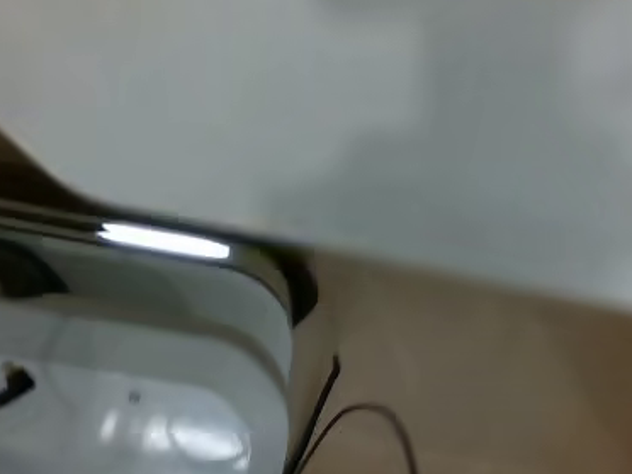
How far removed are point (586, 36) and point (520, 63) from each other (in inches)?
0.99

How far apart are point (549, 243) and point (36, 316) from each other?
0.833ft

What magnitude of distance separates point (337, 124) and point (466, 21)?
0.195 feet

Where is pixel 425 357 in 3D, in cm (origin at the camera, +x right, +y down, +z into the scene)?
(8.7, 9.6, 81.4)

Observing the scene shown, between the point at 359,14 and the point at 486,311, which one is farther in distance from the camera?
the point at 486,311

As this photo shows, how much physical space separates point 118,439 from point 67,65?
0.806ft

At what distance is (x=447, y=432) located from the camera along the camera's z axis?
2.727 ft

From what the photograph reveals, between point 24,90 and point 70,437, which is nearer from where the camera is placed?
point 24,90

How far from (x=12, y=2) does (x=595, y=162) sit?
8.75 inches

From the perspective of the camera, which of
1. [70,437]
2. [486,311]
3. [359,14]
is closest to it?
[359,14]

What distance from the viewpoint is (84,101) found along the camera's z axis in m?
0.388

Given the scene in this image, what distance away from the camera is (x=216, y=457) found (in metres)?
0.564

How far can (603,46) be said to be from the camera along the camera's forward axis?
0.386 m

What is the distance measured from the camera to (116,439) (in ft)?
1.831

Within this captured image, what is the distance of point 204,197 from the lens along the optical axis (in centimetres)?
39.6

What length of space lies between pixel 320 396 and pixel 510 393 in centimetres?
15.2

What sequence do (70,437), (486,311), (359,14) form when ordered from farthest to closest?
(486,311), (70,437), (359,14)

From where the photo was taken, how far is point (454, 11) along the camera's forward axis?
0.383 metres

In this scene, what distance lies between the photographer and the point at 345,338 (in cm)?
80.9

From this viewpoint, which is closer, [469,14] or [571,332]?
[469,14]

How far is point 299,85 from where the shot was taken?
38.8 cm

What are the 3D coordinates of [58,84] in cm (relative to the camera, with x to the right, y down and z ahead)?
(-9.5, -5.6, 38.6)

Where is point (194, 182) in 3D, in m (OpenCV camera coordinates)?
(-0.046, -0.021, 0.394)
